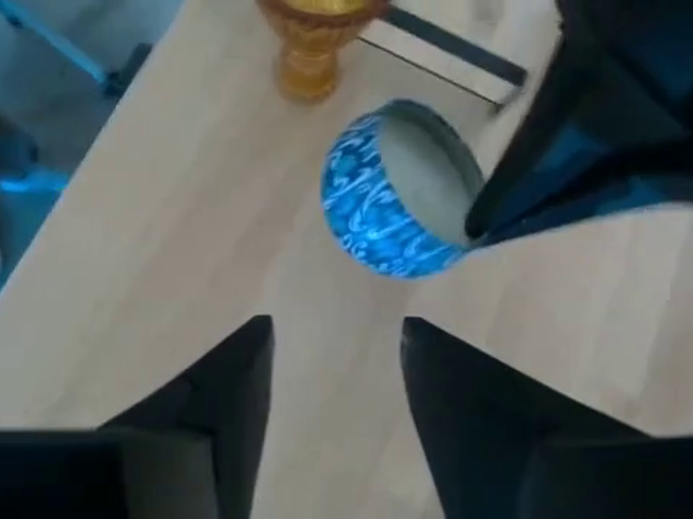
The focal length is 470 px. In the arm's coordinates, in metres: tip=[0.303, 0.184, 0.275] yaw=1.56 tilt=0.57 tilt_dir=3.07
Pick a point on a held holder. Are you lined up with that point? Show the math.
Held holder: pixel (394, 189)
Going straight down, the gripper lands at: (308, 348)
Gap right in the image ~ 0.020 m
Gap up in the image ~ 0.045 m
Image right, in the arm's axes = (cos(yaw), sin(yaw)) = (cos(1.56), sin(1.56)) = (0.011, 1.000)
Image up, in the arm's axes = (-sin(yaw), cos(yaw)) = (-1.000, 0.011)
Move = gap right * image right + gap up * image up = 0.020 * (0.011, 1.000) + 0.045 * (-1.000, 0.011) = (-0.045, 0.020) m
Target = tip + move = (0.303, 0.184) + (-0.045, 0.020) = (0.258, 0.204) m
Distance to move = sqrt((-0.045)**2 + 0.020**2) = 0.049 m
Lined up (within 0.02 m)? 0.049 >= 0.02, so no
